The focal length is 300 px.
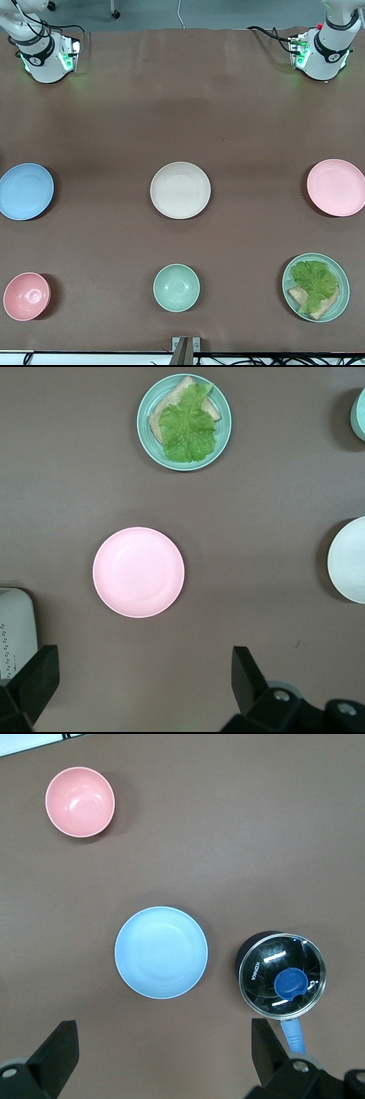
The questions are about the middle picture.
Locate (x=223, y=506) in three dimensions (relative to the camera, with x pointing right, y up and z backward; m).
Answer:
(0.091, 0.095, -0.662)

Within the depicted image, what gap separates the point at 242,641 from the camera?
68.7 cm

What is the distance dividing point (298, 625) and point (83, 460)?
612mm

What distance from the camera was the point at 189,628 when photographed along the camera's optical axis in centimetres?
67.5

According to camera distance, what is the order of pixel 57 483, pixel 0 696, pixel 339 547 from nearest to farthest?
pixel 0 696 < pixel 57 483 < pixel 339 547

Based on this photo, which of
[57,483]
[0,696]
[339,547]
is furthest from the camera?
[339,547]

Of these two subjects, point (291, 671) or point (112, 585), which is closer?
point (112, 585)

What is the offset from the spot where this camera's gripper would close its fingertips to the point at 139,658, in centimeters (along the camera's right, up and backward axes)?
(-7.9, -18.6, -50.7)

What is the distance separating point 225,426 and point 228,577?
32.7 centimetres

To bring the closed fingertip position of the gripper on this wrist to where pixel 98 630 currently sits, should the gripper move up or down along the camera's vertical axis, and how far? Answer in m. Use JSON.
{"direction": "down", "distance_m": 0.121}

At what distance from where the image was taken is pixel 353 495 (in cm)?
68.3

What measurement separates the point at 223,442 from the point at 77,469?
32.2 cm

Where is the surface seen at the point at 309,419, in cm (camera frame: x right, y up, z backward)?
(27.7, 28.5, -66.5)

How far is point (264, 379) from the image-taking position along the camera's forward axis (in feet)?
2.137

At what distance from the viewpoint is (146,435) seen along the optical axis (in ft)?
2.045

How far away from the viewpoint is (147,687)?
67.6 cm

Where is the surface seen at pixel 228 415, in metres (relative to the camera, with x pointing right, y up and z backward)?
(0.096, 0.282, -0.626)

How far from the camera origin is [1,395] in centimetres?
60.7

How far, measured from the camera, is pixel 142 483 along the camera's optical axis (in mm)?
644

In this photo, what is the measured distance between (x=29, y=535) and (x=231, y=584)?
1.521 ft

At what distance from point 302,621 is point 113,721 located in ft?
1.638

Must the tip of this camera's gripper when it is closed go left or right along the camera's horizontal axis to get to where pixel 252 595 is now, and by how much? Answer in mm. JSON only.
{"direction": "right", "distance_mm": 180}

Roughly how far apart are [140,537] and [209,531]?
0.154 metres

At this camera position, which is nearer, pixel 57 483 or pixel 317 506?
pixel 57 483

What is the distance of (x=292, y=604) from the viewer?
0.689 m

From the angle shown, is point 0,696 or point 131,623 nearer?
point 0,696

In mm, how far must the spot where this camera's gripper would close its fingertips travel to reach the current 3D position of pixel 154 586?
495
